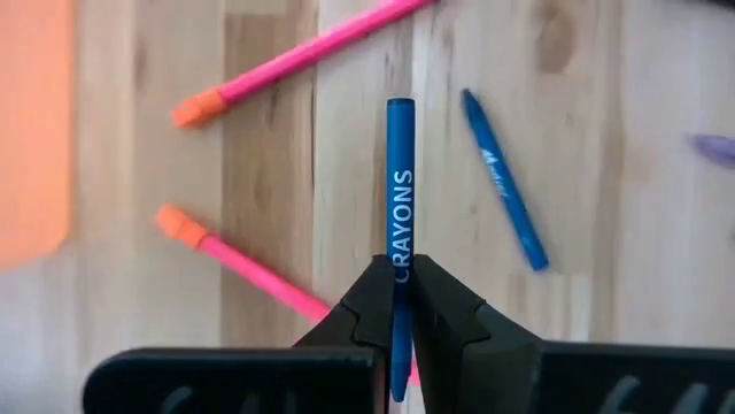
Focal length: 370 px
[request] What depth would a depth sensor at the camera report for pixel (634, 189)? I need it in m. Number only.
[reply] 0.168
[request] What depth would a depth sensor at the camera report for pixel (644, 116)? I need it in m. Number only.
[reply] 0.167
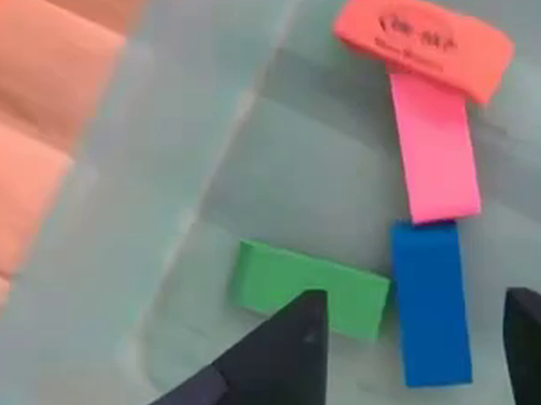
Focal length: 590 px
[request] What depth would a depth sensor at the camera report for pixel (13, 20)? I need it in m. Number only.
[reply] 0.211
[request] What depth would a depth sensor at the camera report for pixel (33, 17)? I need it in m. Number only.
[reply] 0.210
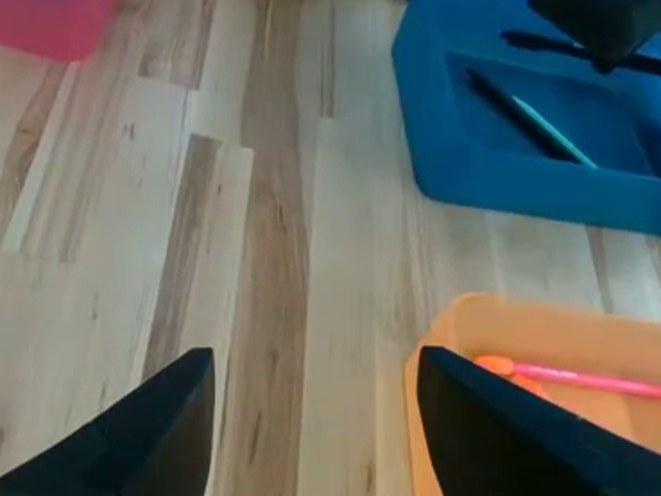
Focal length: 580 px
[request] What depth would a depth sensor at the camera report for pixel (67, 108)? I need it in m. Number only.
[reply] 0.359
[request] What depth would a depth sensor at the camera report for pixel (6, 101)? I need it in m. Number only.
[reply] 0.345
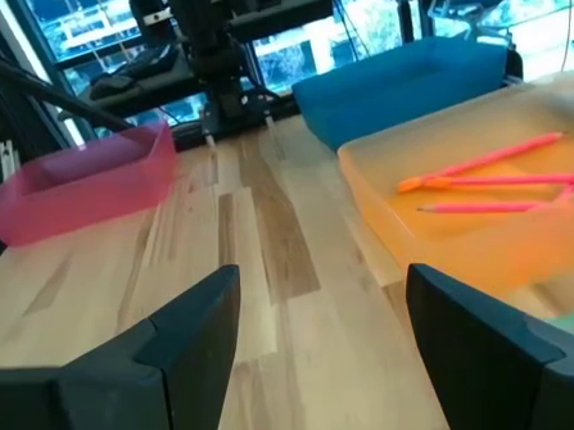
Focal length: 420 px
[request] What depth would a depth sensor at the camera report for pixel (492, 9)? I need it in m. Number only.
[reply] 3.501
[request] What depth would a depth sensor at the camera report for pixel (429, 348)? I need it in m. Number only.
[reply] 0.093
